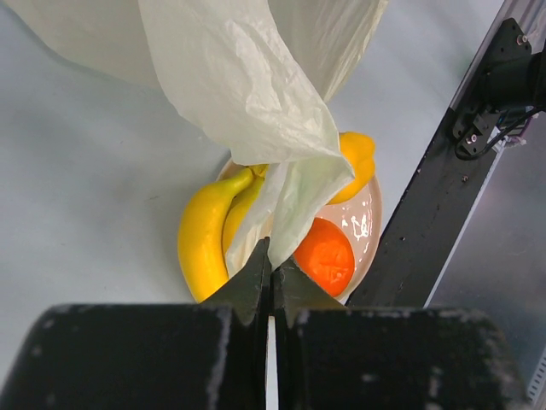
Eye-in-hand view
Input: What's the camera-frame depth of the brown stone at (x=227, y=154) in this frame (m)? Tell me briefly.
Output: I don't see a brown stone.
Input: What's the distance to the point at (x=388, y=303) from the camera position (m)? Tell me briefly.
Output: 0.428 m, roughly.
